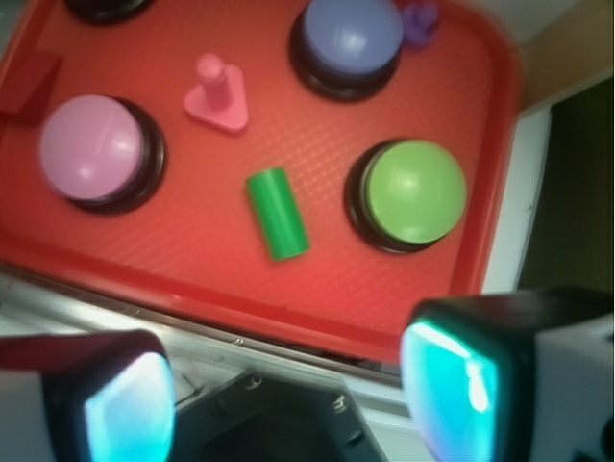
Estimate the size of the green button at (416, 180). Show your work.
Actual span ≈ 6.9 cm
Endpoints: (416, 141), (416, 243)
Span in pixels = 243 − 141 = 102 px
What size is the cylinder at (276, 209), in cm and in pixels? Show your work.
Actual span ≈ 5.9 cm
Endpoints: (263, 172), (293, 256)
Span in pixels = √((293 − 263)² + (256 − 172)²) = 89 px
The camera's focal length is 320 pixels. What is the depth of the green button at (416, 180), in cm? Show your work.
Depth = focal length × actual span ÷ span in pixels = 320 × 6.9 ÷ 102 = 21.6 cm
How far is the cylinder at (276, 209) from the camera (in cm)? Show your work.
Depth = focal length × actual span ÷ span in pixels = 320 × 5.9 ÷ 89 = 21.2 cm
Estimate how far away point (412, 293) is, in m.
0.245
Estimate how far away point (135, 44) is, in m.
0.232
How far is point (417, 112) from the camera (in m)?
0.251
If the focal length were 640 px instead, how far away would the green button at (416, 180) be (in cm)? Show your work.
Depth = focal length × actual span ÷ span in pixels = 640 × 6.9 ÷ 102 = 43.3 cm
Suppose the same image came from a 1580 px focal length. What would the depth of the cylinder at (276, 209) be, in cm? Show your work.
Depth = focal length × actual span ÷ span in pixels = 1580 × 5.9 ÷ 89 = 104.7 cm
